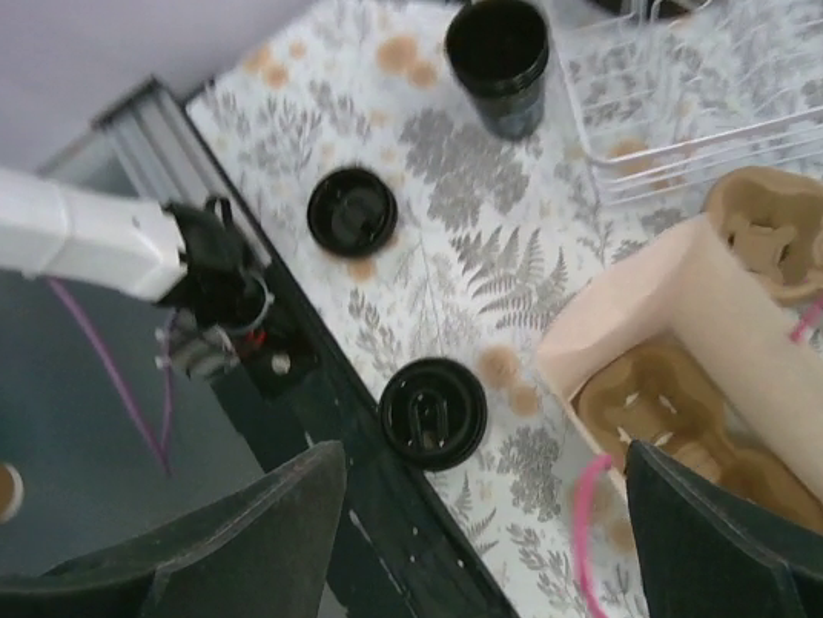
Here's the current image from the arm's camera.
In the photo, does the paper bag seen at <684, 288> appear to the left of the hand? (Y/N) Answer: N
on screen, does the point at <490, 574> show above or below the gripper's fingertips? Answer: below
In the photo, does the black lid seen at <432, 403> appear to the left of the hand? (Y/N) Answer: Y
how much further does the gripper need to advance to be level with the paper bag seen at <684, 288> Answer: 18.5 cm
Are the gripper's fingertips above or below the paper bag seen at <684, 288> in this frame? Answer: below
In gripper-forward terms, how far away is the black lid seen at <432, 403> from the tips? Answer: 20.0 cm
